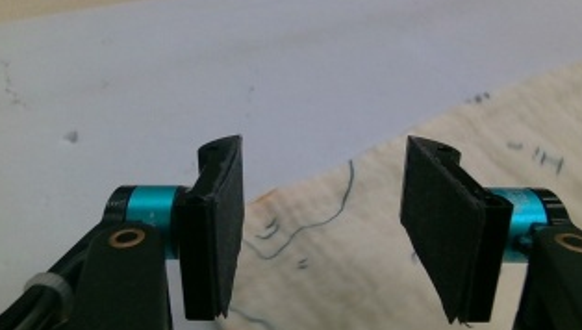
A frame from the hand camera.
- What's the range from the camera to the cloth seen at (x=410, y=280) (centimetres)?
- 15.3 cm
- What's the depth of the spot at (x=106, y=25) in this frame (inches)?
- 8.6 in
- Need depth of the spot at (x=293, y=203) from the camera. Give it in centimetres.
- 16.6 cm
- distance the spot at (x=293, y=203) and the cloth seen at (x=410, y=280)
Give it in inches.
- 2.1 in
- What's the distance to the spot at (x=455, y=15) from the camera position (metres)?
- 0.259 m
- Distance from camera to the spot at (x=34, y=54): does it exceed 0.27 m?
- no
